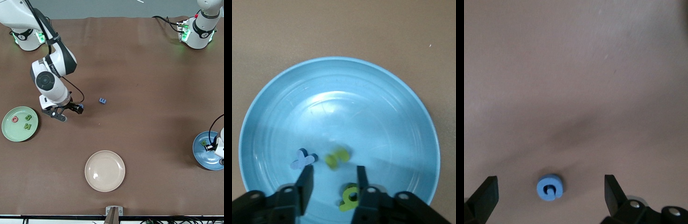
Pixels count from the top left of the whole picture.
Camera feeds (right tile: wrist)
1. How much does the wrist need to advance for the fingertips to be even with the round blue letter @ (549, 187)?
Still 5.1 cm.
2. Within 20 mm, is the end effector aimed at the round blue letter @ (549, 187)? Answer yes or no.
no
